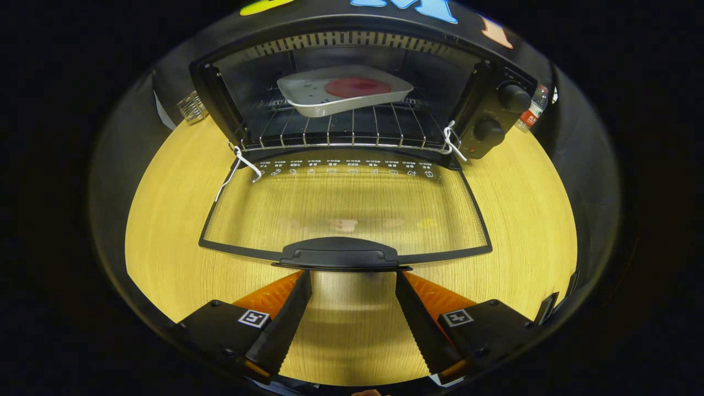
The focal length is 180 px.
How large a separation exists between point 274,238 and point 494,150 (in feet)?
1.296

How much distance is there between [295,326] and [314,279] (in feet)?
0.220

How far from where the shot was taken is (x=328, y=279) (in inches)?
5.79

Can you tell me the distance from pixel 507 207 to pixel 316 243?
0.265 meters

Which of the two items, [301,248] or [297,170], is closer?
[301,248]

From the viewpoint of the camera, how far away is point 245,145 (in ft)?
0.533

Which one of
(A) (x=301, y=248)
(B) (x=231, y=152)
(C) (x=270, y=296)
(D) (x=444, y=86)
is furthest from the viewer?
(B) (x=231, y=152)

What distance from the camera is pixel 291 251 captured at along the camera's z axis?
0.387 ft

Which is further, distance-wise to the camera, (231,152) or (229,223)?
(231,152)

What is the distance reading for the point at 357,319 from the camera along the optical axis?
12.4cm

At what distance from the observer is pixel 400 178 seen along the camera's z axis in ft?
0.684

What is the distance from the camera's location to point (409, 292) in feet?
0.350

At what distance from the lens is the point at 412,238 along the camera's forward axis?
0.169 m

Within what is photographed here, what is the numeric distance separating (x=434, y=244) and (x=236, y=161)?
0.235m

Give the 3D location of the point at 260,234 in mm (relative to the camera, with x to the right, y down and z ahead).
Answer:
(-103, 40, 165)

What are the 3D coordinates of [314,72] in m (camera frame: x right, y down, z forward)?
(-0.067, -0.233, 0.199)

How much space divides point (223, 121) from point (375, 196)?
0.646 ft

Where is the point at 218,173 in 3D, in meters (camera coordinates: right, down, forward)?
(-0.207, -0.047, 0.199)

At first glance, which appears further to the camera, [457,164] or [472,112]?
[457,164]

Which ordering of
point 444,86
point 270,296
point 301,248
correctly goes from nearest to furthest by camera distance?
point 270,296
point 301,248
point 444,86

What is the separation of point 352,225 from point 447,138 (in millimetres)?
140

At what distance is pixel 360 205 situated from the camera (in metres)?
0.188

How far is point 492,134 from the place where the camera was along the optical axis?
0.140 m
